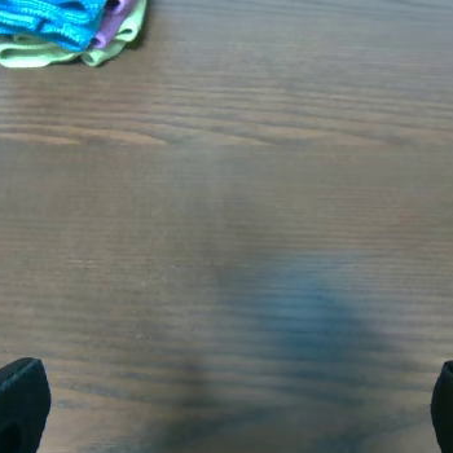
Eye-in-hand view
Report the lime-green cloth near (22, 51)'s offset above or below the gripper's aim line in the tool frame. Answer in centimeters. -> It's 5.6 centimeters up.
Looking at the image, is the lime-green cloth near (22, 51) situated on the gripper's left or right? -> Pretty sure it's left.
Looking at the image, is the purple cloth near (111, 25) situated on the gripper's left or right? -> Pretty sure it's left.
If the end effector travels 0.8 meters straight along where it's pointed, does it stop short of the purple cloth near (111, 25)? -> no
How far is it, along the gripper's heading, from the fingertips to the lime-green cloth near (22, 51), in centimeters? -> Looks like 30.4 centimeters.
